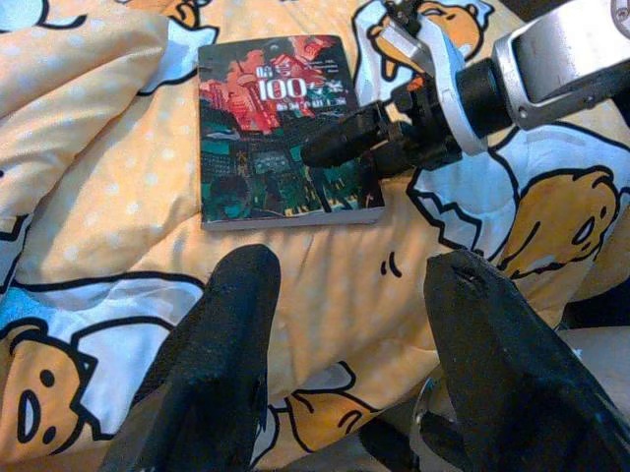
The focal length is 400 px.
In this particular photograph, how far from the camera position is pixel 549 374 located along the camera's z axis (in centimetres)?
6.1

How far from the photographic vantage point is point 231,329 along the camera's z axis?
0.068 meters

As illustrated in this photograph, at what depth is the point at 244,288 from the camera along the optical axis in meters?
0.080

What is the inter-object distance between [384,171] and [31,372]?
0.938 ft

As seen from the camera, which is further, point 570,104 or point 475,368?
point 570,104

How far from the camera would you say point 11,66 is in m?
0.264

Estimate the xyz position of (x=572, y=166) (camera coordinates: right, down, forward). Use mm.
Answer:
(241, -67, 380)

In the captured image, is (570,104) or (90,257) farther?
(90,257)

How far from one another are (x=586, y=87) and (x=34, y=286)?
35.8 cm

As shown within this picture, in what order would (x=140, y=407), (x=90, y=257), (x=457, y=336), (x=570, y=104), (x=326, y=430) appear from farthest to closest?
(x=326, y=430) → (x=90, y=257) → (x=570, y=104) → (x=457, y=336) → (x=140, y=407)

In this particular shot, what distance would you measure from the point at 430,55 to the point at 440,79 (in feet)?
0.075

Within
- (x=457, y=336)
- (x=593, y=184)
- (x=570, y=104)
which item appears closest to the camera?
(x=457, y=336)

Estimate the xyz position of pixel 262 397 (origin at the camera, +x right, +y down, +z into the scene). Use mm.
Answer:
(-11, 32, 80)

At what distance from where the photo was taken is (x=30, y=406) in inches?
10.07

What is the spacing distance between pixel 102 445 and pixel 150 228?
153 millimetres

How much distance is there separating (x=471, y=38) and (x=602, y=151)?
6.73 inches

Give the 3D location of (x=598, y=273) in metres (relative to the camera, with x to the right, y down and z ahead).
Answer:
(0.327, 0.044, 0.469)

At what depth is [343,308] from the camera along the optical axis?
0.336 metres

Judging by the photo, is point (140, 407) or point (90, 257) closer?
point (140, 407)

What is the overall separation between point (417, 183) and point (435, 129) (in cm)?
9.1

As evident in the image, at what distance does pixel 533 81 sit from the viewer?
22.3cm

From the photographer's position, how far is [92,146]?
11.91 inches

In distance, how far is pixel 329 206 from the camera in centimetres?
30.9
